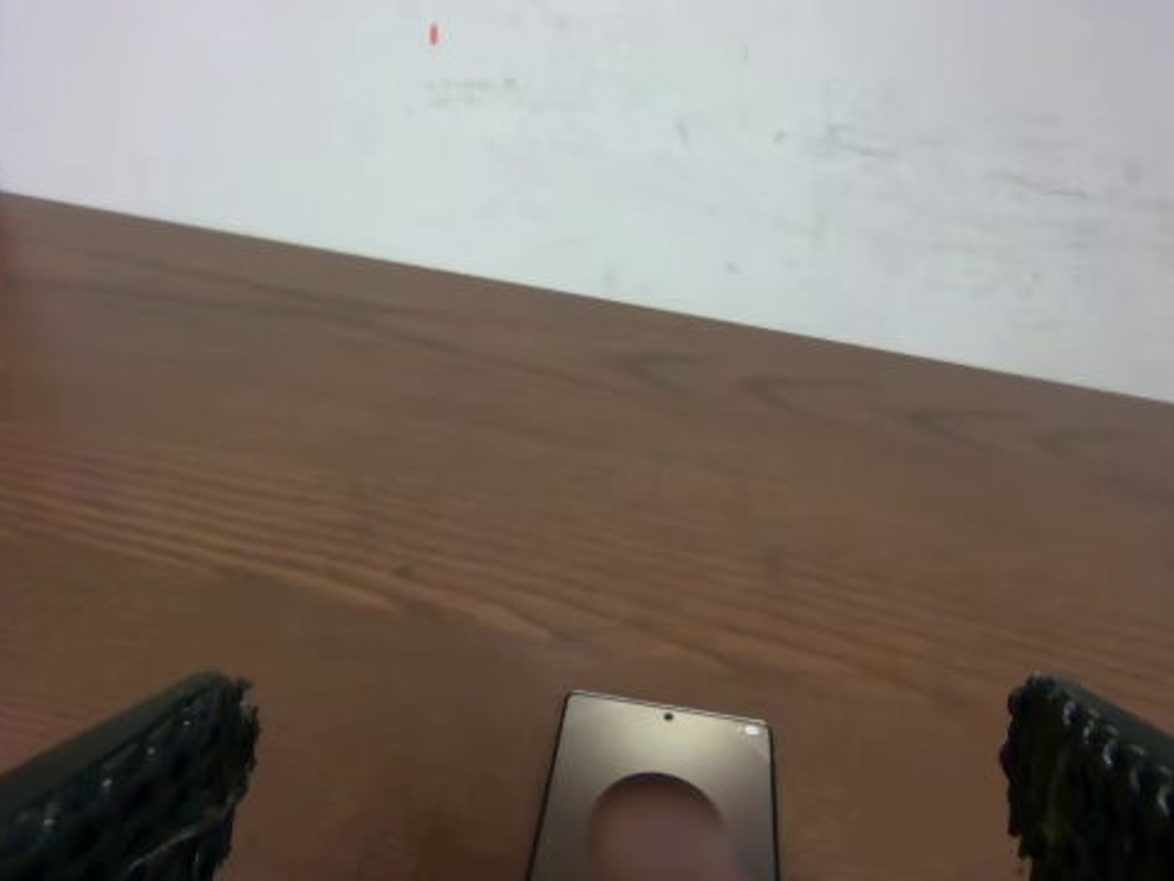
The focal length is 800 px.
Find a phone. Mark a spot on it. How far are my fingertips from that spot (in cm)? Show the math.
Where the fingertips would meet: at (628, 723), depth ≈ 9.5 cm
Phone: at (661, 811), depth ≈ 26.3 cm
Forward = object depth − fingertip depth = 26.3 − 9.5 = 16.8 cm
Right of the fingertips ≈ 0.9 cm
Down from the fingertips ≈ 8.9 cm
Total distance = √(forward² + right² + down²) = √(16.8² + 0.9² + 8.9²) = 19.0 cm
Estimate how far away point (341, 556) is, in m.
0.346
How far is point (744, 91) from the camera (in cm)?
53.7
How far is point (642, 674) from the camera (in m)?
0.316
